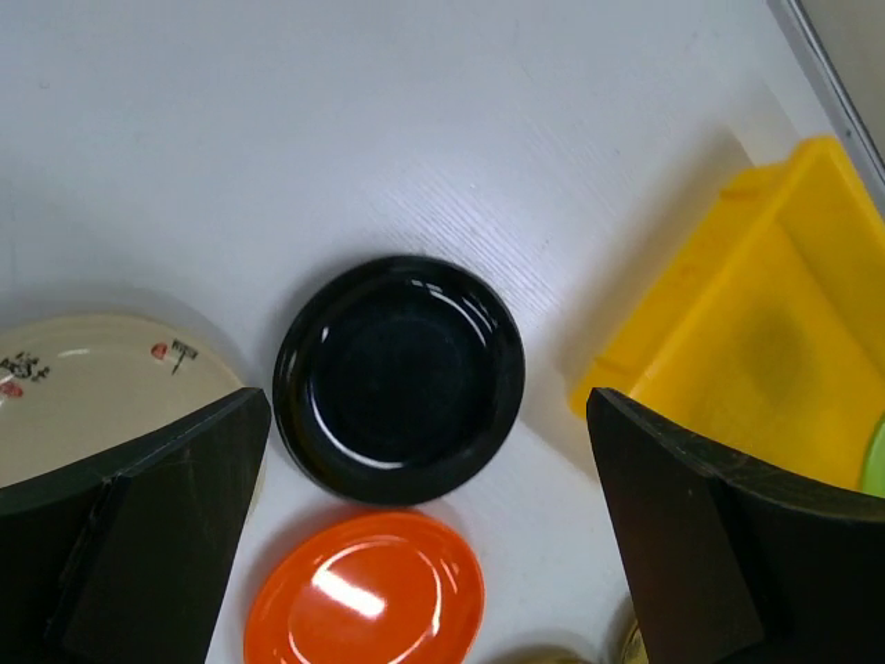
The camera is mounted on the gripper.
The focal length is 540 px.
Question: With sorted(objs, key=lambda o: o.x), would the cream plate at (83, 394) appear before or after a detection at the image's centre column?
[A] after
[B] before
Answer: B

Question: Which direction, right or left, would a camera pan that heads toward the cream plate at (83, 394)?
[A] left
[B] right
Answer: A

